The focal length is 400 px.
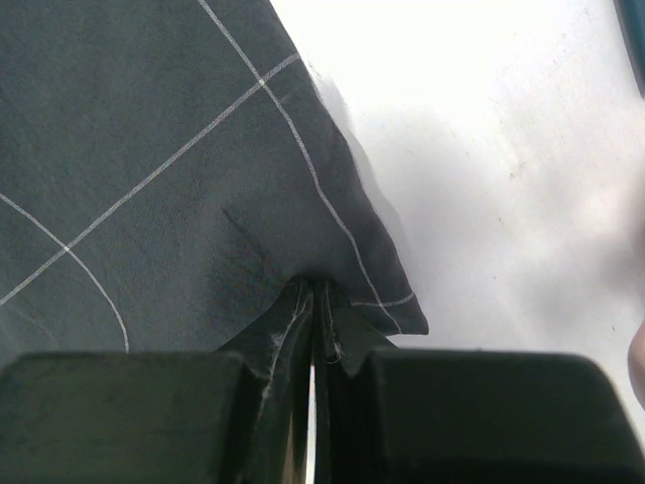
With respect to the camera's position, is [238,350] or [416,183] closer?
[238,350]

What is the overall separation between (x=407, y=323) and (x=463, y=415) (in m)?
0.123

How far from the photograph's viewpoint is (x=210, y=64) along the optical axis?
0.400ft

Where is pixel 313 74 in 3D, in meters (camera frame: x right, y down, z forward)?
(-0.002, -0.053, 0.127)

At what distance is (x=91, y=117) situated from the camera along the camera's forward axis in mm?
131

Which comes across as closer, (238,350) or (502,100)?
(238,350)

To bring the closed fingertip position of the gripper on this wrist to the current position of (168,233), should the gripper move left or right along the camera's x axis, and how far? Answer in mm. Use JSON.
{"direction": "left", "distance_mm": 52}

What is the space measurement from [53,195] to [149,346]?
0.068 meters

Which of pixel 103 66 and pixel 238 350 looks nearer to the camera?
pixel 238 350

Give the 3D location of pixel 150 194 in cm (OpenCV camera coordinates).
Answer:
(-6.0, -1.6, 13.9)

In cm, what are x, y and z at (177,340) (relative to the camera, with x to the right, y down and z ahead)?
(-5.7, 4.0, 15.7)

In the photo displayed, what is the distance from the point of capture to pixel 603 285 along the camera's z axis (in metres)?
0.146

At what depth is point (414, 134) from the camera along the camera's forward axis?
0.131 m

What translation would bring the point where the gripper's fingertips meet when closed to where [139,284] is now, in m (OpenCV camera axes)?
(-0.067, -0.001, 0.002)

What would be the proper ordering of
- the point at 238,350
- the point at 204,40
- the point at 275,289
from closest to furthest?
1. the point at 238,350
2. the point at 204,40
3. the point at 275,289

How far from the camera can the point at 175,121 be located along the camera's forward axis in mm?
129

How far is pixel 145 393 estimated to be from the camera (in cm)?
3.1

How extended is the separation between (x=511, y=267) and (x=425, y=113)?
0.065 meters

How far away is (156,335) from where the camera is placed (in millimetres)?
158

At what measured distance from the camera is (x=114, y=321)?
15.9cm

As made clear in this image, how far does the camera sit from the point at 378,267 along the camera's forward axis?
14.2 centimetres

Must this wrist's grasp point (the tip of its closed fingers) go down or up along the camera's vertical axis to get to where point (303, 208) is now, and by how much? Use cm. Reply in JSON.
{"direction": "up", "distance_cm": 2.9}

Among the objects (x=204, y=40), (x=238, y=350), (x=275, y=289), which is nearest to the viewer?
(x=238, y=350)

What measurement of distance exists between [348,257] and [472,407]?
108mm

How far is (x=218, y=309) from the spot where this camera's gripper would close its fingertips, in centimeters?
3.7

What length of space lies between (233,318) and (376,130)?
86 millimetres

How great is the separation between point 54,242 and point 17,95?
52 millimetres
